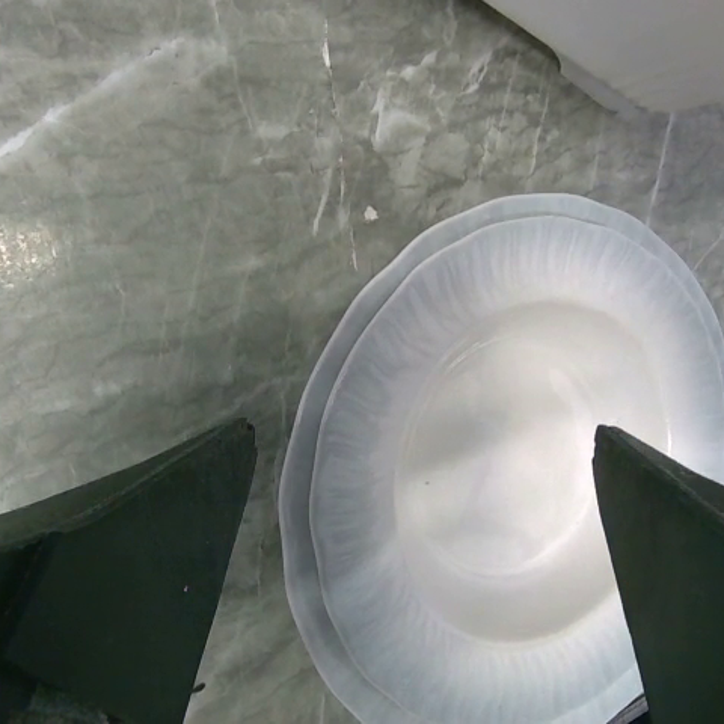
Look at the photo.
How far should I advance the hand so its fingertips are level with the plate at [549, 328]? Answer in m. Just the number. 0.073
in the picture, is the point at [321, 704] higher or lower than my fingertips lower
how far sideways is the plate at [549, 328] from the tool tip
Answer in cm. right by 4.4
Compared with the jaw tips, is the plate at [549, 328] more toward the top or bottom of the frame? top
